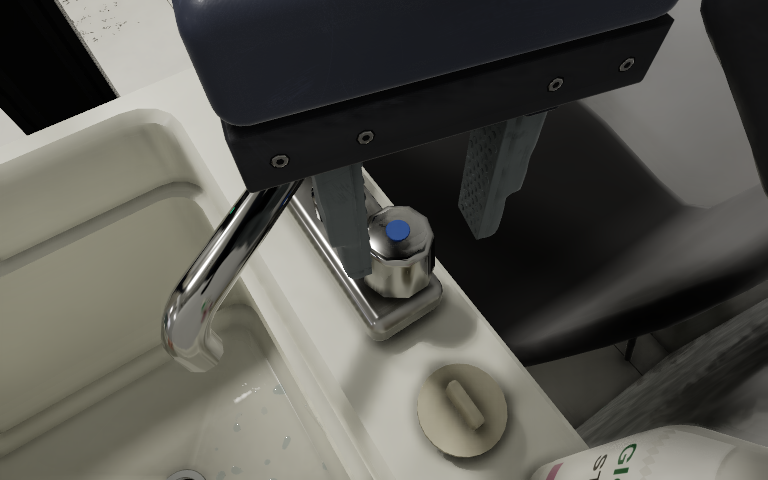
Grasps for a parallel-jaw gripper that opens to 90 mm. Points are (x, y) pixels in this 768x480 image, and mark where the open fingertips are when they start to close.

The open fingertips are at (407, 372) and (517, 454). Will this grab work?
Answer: Yes

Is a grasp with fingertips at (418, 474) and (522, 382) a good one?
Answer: Yes

